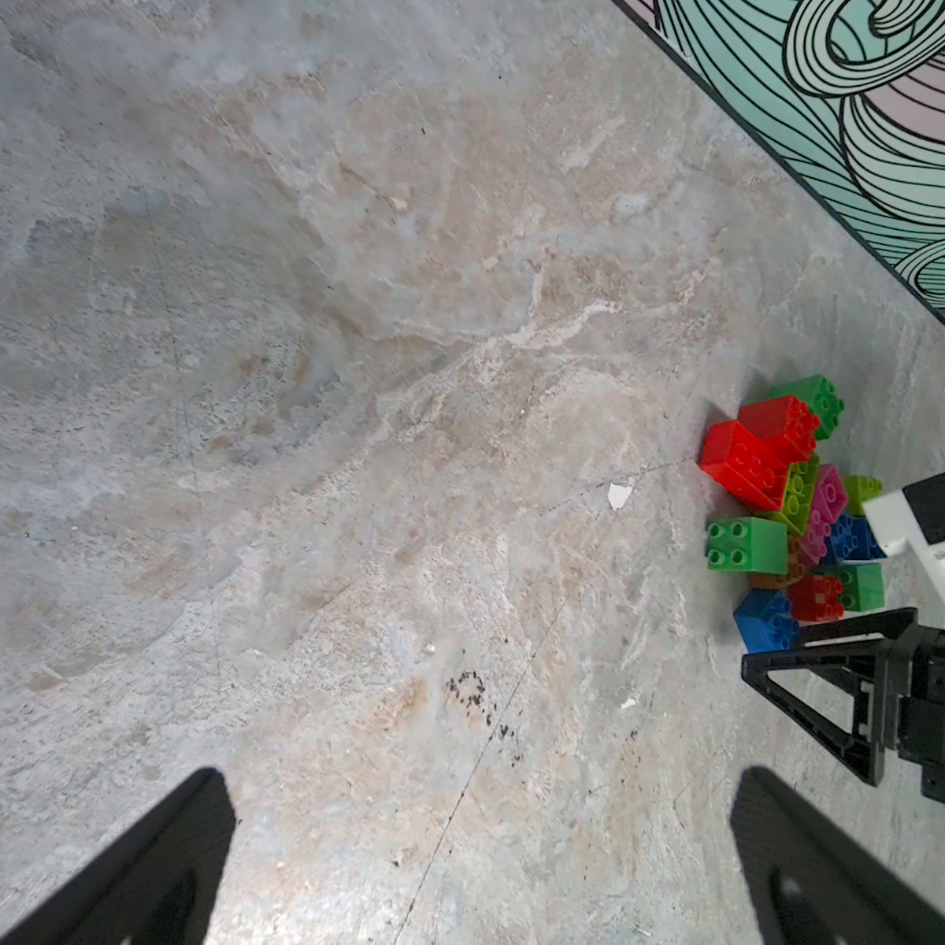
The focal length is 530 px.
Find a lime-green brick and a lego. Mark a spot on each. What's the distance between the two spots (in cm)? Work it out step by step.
Lime-green brick: at (746, 542), depth: about 33.8 cm
Lego: at (783, 421), depth: about 36.3 cm
Offset across the image: about 8.4 cm
Depth offset = 36.3 - 33.8 = 2.5 cm
Total distance = sqrt(offset across the image^2 + depth offset^2) = sqrt(8.4^2 + 2.5^2) = 8.8 cm
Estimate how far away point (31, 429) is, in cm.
17.6
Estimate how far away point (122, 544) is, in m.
0.186
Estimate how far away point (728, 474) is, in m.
0.352
